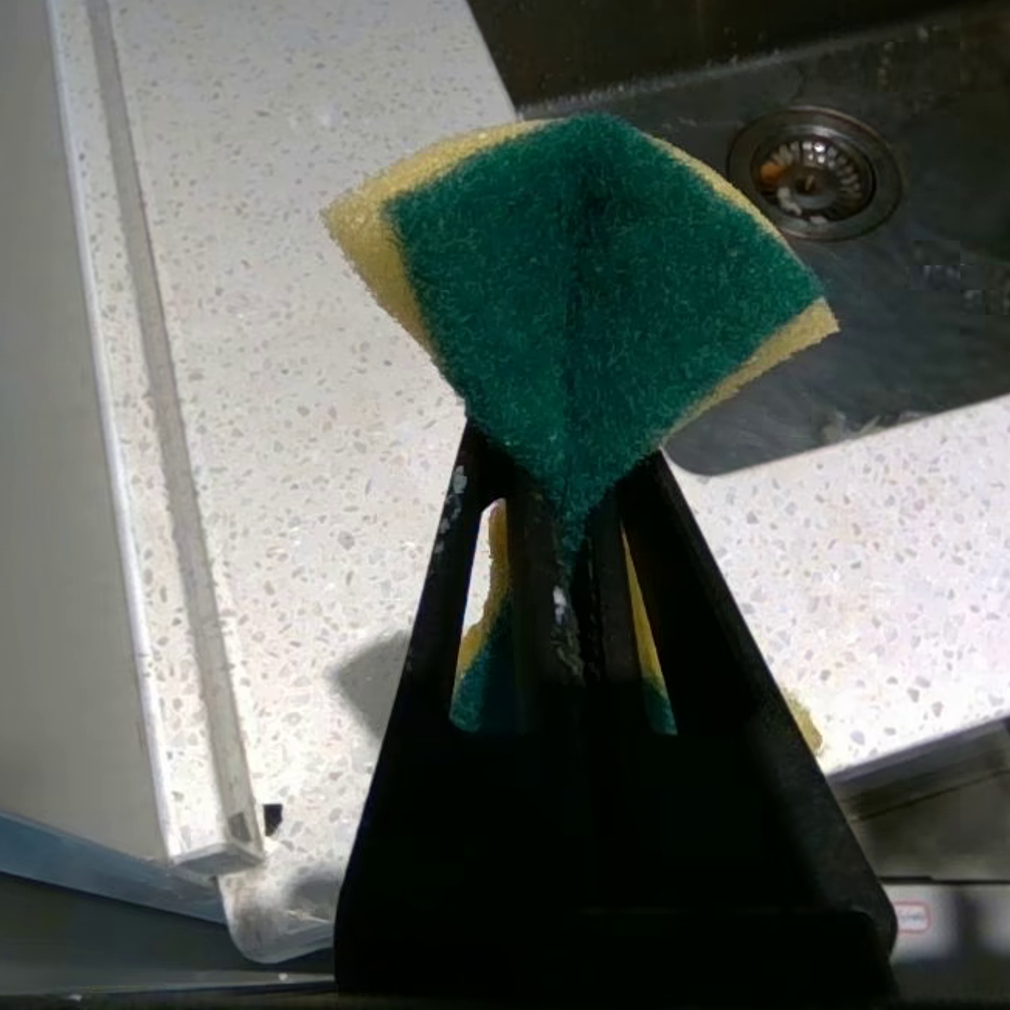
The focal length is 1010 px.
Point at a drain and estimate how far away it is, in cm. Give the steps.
Position in the image: (812, 166)
Edge pixels: (763, 118), (874, 226)
Size in pixels = sqrt((874 - 763)^2 + (226 - 118)^2) = 155 px
Actual size ≈ 11.2 cm
Depth = focal length * actual size / size in pixels = 1010 * 11.2 / 155 = 73.0 cm
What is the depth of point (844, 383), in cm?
61.2
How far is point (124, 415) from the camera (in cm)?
34.3
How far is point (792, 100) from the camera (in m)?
0.725
